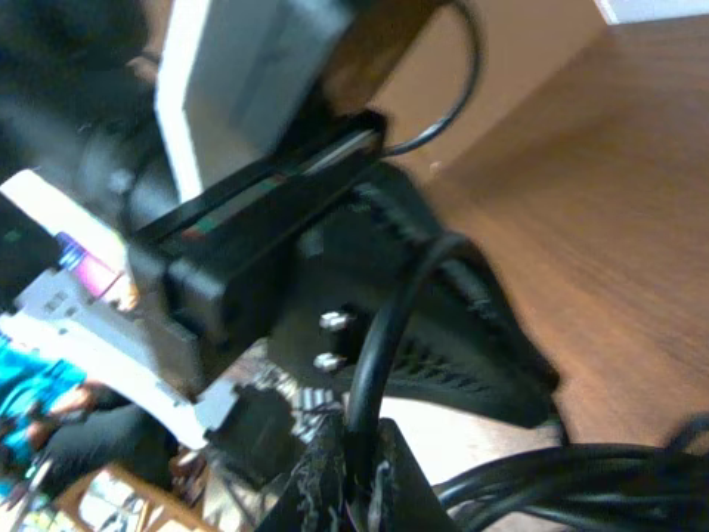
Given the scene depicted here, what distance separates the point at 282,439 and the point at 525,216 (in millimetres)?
421

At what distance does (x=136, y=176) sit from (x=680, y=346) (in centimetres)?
39.8

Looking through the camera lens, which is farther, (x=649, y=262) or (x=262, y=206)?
(x=649, y=262)

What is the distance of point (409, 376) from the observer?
14.0cm

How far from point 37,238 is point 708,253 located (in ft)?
1.86

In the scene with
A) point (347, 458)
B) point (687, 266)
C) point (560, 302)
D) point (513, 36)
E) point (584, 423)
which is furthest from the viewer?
point (513, 36)

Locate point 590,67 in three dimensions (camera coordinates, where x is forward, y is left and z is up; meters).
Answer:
(0.818, -0.411, 0.346)

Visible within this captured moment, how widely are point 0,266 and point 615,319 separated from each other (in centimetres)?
51.3

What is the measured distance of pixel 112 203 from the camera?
151 mm

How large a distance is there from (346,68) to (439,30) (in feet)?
2.79

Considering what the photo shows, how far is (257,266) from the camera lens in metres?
0.11

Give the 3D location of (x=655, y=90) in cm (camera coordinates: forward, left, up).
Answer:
(63.5, -40.9, 23.8)

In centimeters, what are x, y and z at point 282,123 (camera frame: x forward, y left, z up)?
(9.9, 1.5, 2.9)

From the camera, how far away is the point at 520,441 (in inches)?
15.95

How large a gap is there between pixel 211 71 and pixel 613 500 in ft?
0.43

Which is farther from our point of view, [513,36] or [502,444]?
[513,36]

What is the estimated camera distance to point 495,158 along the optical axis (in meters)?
0.82

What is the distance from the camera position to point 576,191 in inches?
23.59

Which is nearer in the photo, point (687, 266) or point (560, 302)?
point (687, 266)

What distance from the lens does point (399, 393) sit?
0.15 meters

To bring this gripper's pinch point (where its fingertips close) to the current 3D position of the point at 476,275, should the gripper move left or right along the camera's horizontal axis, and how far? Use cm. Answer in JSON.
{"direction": "right", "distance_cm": 3.1}

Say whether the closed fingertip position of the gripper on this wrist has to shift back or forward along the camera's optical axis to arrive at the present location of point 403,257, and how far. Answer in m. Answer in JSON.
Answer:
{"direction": "forward", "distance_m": 0.031}

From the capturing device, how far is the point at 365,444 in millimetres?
83

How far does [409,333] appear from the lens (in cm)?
12.5

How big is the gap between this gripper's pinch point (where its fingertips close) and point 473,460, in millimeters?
374

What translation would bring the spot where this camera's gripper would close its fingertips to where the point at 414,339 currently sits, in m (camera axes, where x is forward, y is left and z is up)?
(0.034, -0.014, 0.015)

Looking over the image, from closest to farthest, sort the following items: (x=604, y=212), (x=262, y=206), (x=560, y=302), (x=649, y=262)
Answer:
(x=262, y=206), (x=649, y=262), (x=560, y=302), (x=604, y=212)
